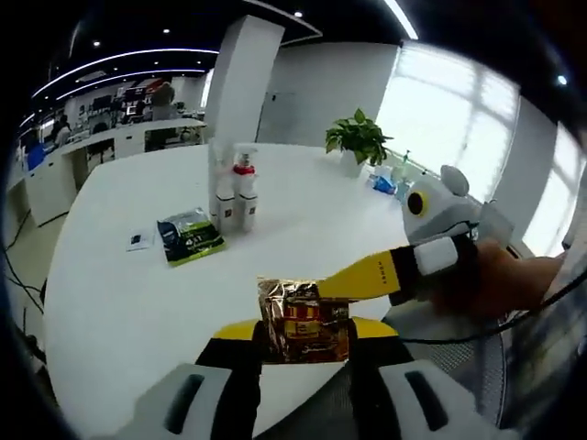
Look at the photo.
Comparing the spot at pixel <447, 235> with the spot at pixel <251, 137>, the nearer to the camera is the spot at pixel <447, 235>.
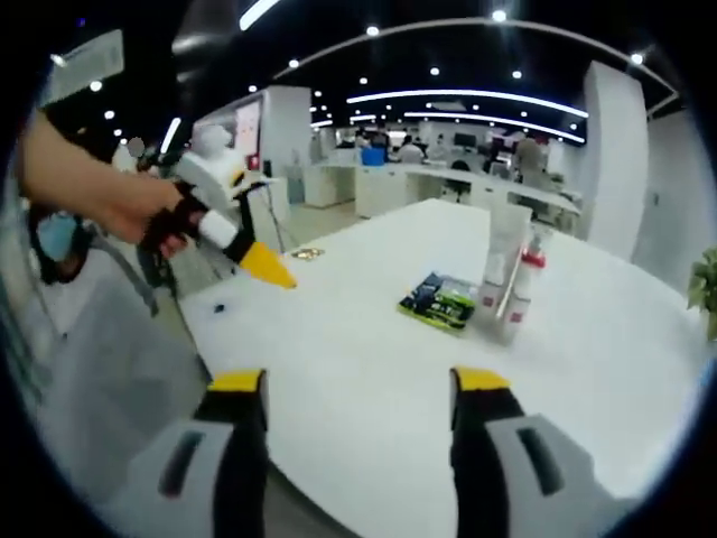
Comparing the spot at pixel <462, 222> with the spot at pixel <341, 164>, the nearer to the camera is the spot at pixel <462, 222>.
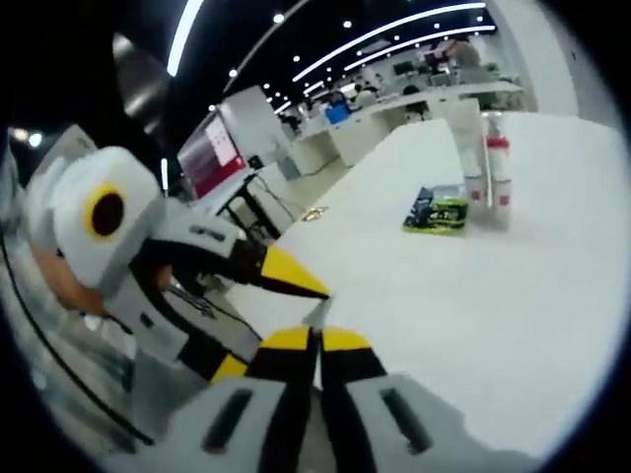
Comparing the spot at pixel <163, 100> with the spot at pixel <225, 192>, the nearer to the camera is the spot at pixel <225, 192>.
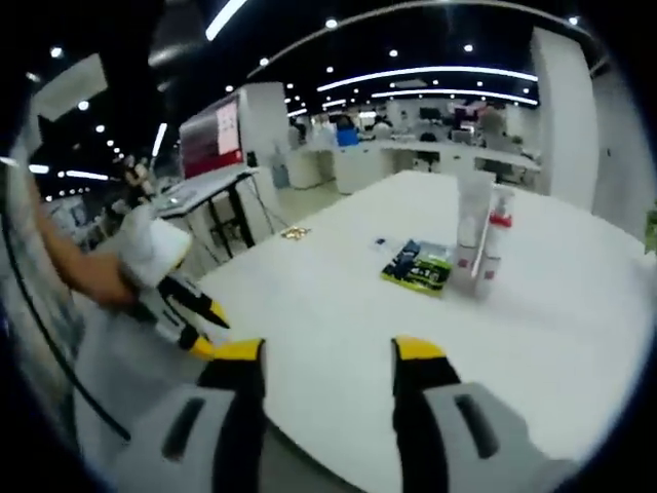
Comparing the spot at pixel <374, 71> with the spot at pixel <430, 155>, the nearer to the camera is the spot at pixel <430, 155>.
